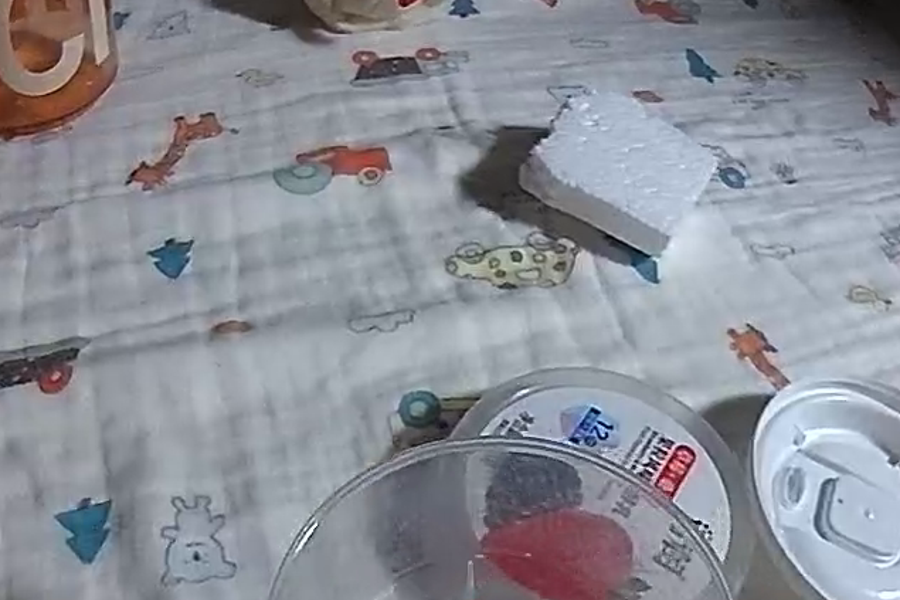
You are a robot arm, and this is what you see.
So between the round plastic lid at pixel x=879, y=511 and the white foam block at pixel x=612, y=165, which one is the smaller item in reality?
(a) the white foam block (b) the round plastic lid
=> a
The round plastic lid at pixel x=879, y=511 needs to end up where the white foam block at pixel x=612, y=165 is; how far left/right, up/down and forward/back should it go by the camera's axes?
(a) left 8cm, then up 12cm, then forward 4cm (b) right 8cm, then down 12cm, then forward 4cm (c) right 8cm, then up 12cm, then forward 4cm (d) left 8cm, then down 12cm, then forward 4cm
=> a
